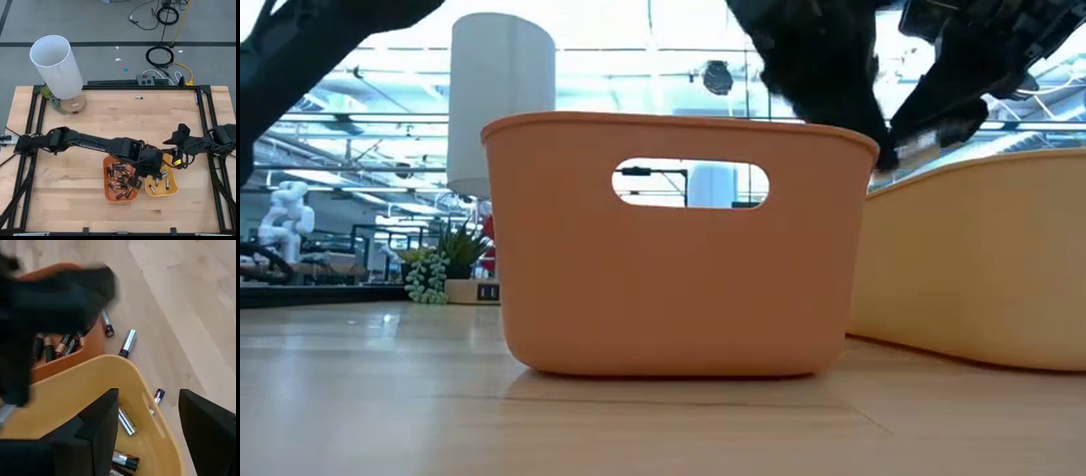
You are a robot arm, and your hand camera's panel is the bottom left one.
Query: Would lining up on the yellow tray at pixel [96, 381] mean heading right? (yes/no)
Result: no
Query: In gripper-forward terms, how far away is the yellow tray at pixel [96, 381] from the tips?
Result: Along where the gripper points, the separation between its tips and the yellow tray at pixel [96, 381] is 11.7 cm.
